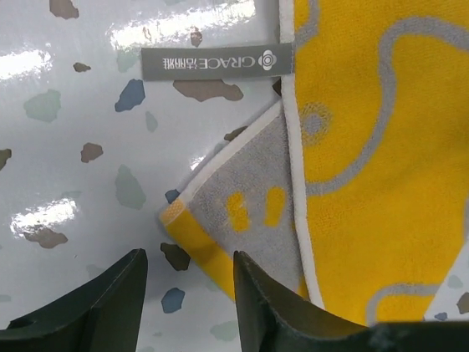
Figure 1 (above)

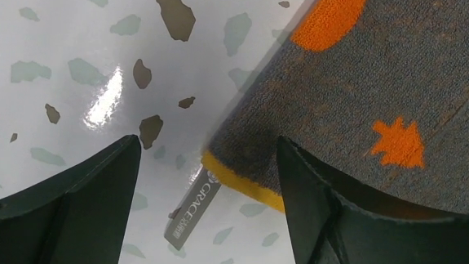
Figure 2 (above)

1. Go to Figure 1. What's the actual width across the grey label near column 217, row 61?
1.3 cm
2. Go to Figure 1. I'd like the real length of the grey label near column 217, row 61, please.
6.5 cm
